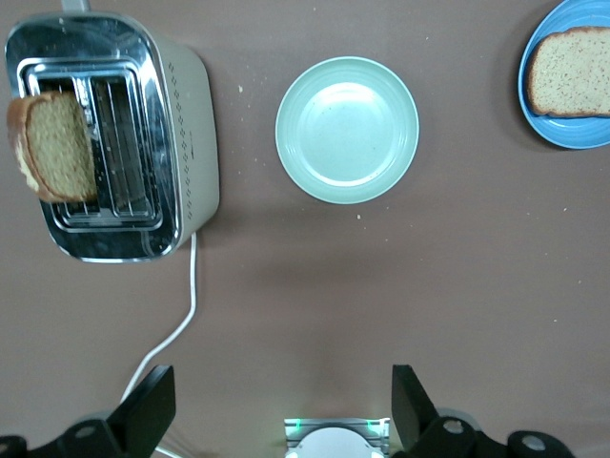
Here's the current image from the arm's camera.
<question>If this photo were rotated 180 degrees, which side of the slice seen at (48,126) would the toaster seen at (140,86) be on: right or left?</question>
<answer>left</answer>
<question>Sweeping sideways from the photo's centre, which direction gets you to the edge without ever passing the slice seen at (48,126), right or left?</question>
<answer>right</answer>
